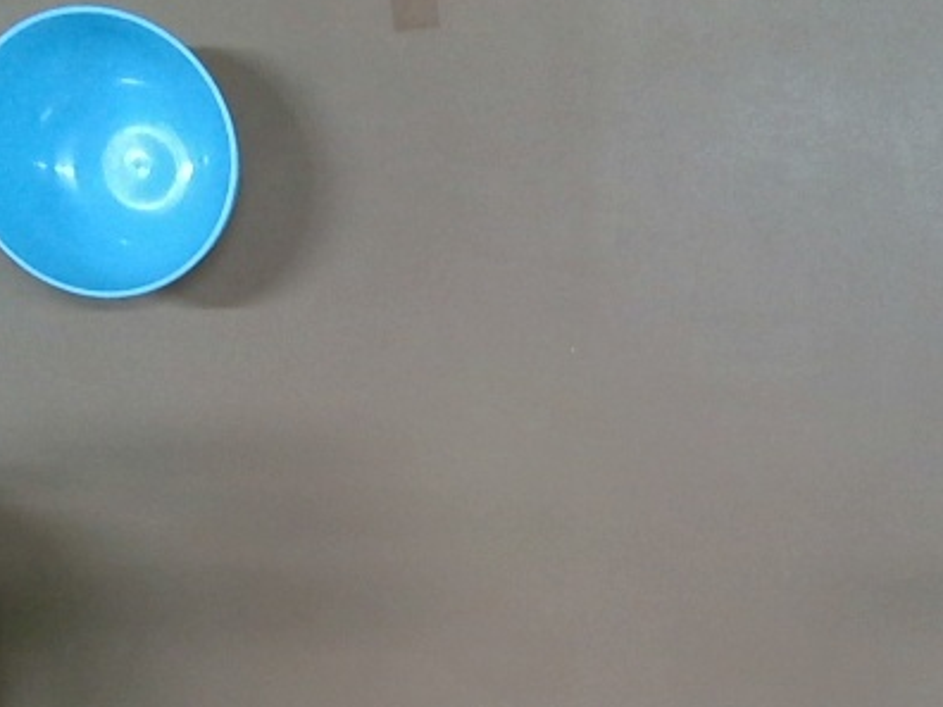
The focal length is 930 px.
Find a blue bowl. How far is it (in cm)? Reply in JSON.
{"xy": [98, 148], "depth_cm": 47.5}
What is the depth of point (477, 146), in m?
0.488
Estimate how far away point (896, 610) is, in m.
0.543
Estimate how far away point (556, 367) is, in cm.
51.3
